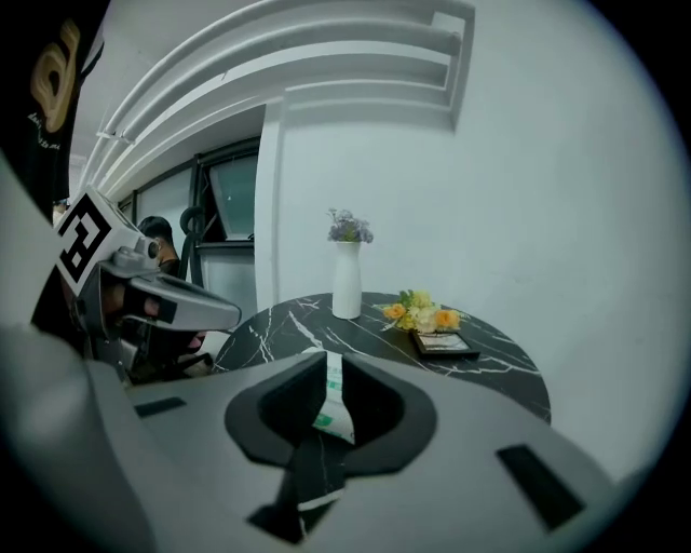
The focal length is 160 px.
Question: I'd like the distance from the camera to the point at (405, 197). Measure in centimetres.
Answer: 71 cm

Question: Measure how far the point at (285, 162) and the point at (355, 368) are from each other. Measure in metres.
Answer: 0.98 m

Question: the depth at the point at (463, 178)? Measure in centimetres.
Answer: 64 cm

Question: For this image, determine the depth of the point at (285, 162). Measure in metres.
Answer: 0.75 m

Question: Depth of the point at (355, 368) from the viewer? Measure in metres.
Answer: 0.09 m

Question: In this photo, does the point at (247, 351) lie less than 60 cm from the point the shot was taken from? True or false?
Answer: True

